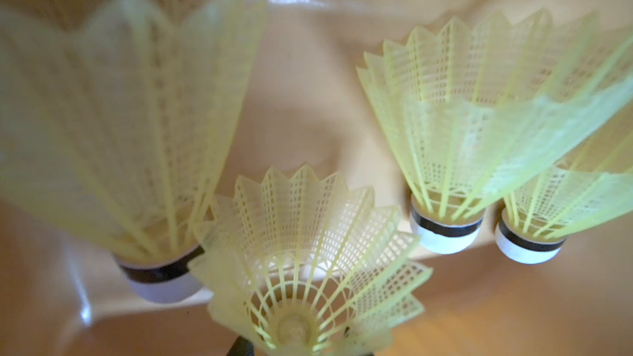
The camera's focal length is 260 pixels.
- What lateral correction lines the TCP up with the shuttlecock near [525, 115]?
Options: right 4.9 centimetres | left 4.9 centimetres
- right 4.9 centimetres
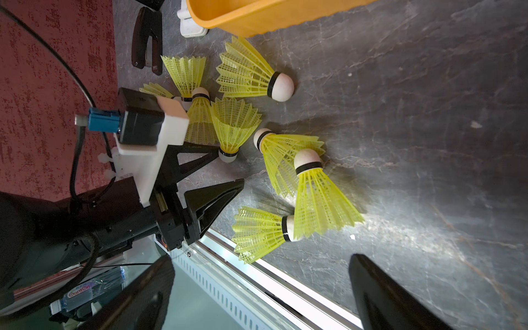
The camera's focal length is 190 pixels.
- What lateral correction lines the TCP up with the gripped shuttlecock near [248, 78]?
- Left 1.5 centimetres.
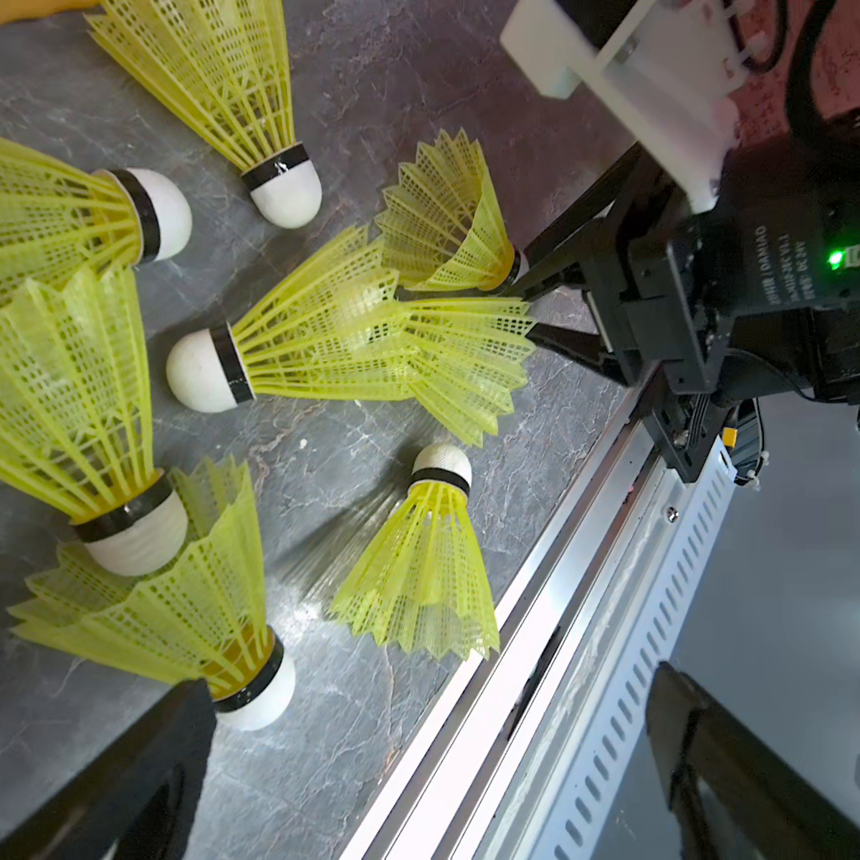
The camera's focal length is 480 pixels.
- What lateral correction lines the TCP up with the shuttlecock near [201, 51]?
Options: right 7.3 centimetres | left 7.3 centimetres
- left 7.3 centimetres
